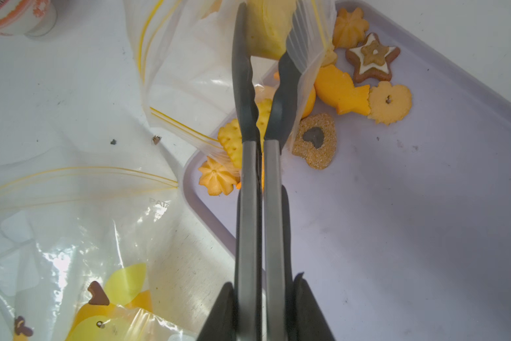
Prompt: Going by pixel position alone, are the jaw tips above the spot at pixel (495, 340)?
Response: yes

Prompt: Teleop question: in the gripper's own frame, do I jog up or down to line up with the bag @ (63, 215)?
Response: down

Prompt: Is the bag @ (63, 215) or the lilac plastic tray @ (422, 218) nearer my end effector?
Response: the lilac plastic tray

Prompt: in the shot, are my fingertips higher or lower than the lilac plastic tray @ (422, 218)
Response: lower

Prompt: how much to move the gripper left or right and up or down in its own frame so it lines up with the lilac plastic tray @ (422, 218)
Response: 16.0 cm to the right, then 4.2 cm down

